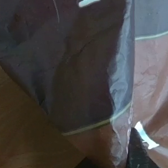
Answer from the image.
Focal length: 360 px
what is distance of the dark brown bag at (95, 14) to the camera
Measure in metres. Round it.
I'd say 0.09m.
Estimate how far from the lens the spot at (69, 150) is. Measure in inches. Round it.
Looks like 6in.
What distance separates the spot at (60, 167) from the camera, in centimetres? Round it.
15cm, roughly.
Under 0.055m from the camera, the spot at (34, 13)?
Nope
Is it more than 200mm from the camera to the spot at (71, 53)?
Nope
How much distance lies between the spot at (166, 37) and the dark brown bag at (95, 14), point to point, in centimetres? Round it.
Around 3cm.
